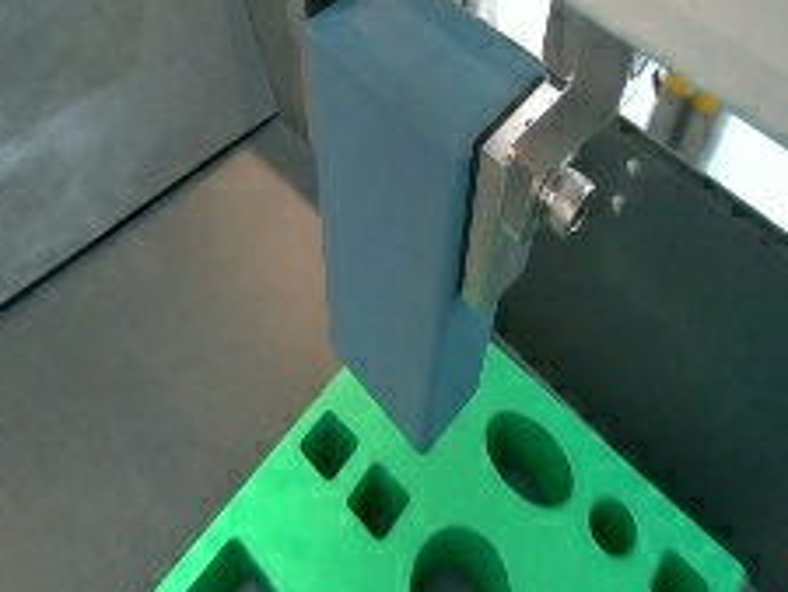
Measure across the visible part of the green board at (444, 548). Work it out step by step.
Actual span ~ 28.5 cm
Endpoints: (194, 548), (719, 548)
Apparent span = 719 - 194 = 525 px
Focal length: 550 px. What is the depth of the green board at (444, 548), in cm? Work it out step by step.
Depth = focal length * actual span / apparent span = 550 * 28.5 / 525 = 29.9 cm
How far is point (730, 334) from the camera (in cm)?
30.9
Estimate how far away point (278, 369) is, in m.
0.404
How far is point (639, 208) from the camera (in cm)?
32.6
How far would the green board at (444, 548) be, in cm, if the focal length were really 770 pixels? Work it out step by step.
Depth = focal length * actual span / apparent span = 770 * 28.5 / 525 = 41.8 cm
